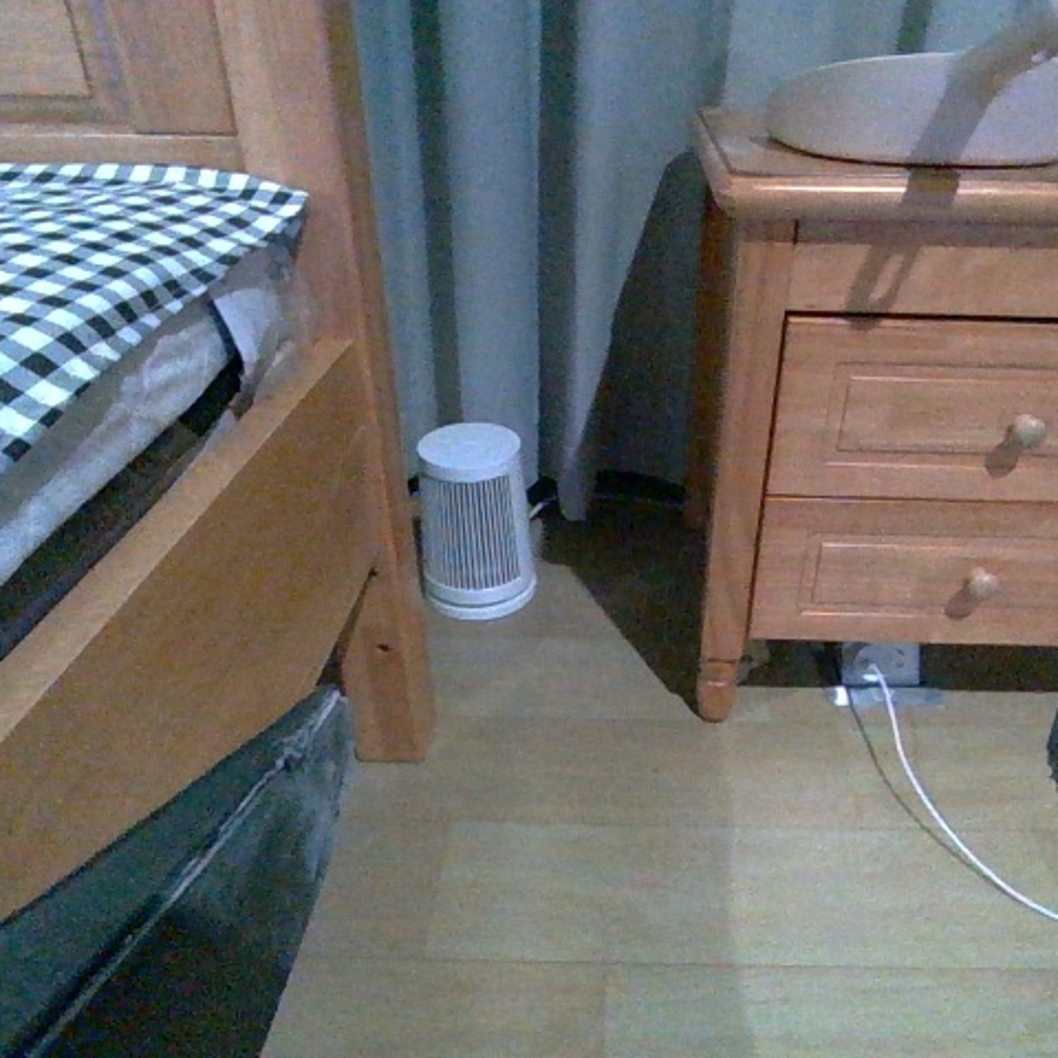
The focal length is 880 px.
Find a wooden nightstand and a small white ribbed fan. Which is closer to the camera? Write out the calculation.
Wooden nightstand: at (1010, 406), depth: about 67.5 cm
Small white ribbed fan: at (477, 560), depth: about 94.2 cm
Comparison: 67.5 < 94.2
Closer: wooden nightstand
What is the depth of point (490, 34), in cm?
82.5
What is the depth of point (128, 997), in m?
0.062
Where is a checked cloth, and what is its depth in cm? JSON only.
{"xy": [51, 265], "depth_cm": 36.3}
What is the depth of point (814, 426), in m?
0.689
